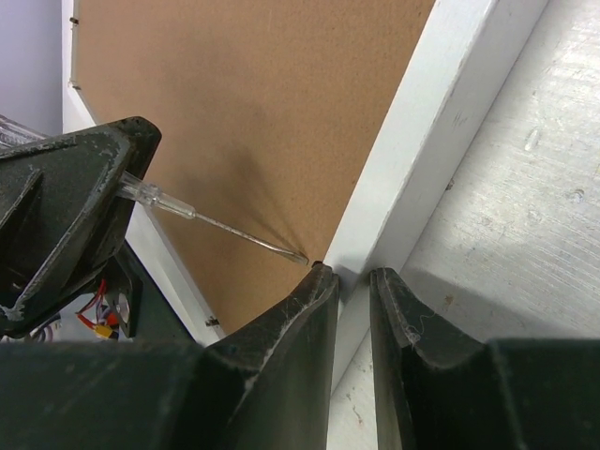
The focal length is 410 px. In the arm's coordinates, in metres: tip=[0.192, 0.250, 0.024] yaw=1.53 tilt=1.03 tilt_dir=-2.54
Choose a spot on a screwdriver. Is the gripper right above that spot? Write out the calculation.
Screwdriver: at (4, 133)
Going straight down, the gripper lands at: (353, 274)
Offset right in the picture ≈ -0.113 m
Offset up in the picture ≈ 0.052 m
Picture right, in the arm's axes = (cos(yaw), sin(yaw)) = (cos(1.53), sin(1.53)) = (0.041, 0.999)
Picture up, in the arm's axes = (-sin(yaw), cos(yaw)) = (-0.999, 0.041)
Move = offset right × picture right + offset up × picture up = -0.113 × (0.041, 0.999) + 0.052 × (-0.999, 0.041) = (-0.057, -0.111) m
New position = tip + move = (0.192, 0.250) + (-0.057, -0.111) = (0.135, 0.139) m
Length of the move = √((-0.057)² + (-0.111)²) = 0.125 m
Lined up (within 0.02 m)? 0.125 ≥ 0.02, so no
